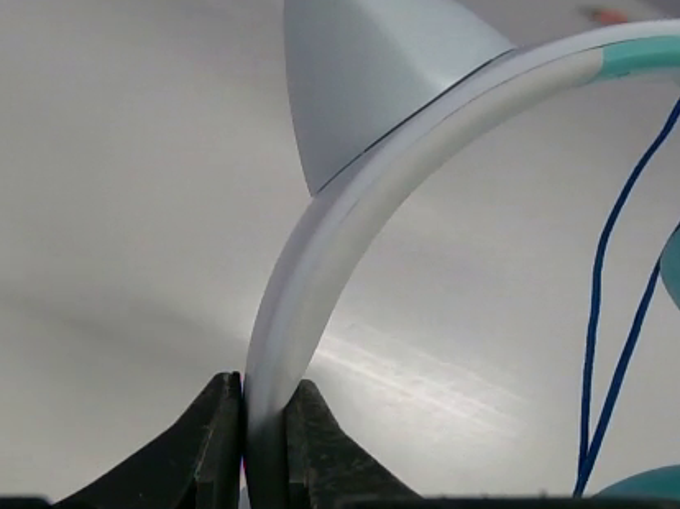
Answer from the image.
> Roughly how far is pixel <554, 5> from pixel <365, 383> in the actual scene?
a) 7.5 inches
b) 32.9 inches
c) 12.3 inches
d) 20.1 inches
c
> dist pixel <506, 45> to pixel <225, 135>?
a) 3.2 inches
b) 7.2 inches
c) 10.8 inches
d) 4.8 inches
c
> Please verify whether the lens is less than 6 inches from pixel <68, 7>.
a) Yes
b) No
b
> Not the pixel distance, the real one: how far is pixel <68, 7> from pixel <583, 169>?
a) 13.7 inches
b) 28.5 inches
a
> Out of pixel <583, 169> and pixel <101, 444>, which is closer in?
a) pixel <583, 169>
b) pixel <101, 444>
b
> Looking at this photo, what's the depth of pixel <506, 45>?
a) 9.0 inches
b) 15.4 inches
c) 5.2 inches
c
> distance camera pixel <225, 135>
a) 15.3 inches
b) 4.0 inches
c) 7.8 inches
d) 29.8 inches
a
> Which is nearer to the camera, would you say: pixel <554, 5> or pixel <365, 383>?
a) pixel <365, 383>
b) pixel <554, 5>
a
